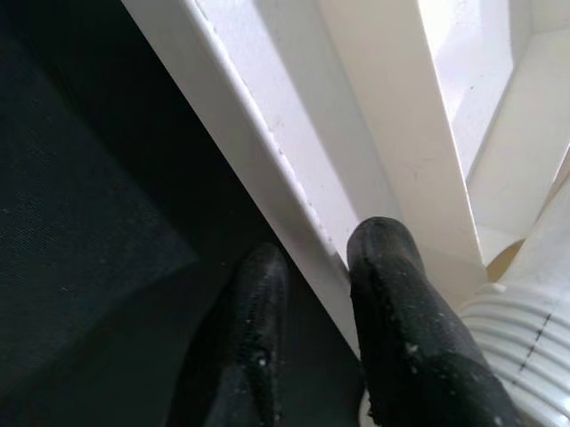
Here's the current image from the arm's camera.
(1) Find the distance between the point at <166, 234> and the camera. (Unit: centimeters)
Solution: Roughly 11.1 cm.
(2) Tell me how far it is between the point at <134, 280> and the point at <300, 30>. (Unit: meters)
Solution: My estimate is 0.101 m.
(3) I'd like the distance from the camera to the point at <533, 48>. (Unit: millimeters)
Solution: 261 mm from the camera.
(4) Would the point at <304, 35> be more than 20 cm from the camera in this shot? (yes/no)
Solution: No
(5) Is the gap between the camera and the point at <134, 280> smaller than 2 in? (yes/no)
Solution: No
